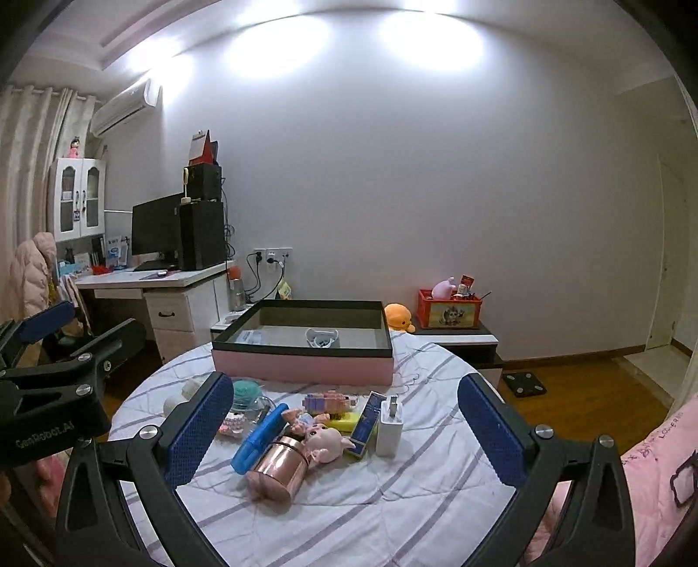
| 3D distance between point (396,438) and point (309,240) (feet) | 4.5 |
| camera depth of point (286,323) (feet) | 1.9 |
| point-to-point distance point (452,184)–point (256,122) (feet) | 4.0 |
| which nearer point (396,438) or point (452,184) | point (396,438) |
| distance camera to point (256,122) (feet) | 4.3 |
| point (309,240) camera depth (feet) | 4.9 |
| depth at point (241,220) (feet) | 4.9 |
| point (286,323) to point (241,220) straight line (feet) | 3.8 |
